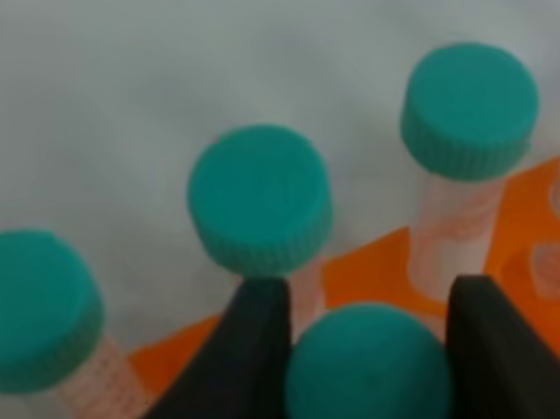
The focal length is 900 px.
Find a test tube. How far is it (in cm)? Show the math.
Location: (366, 390)
Endpoints: (285, 389), (452, 389)
Apparent size = 452 - 285 = 167 px
True size: about 1.9 cm
Depth = focal length * true size / apparent size = 900 * 1.9 / 167 = 10.2 cm
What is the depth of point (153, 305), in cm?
23.1
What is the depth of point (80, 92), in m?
0.28
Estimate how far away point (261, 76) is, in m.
0.28
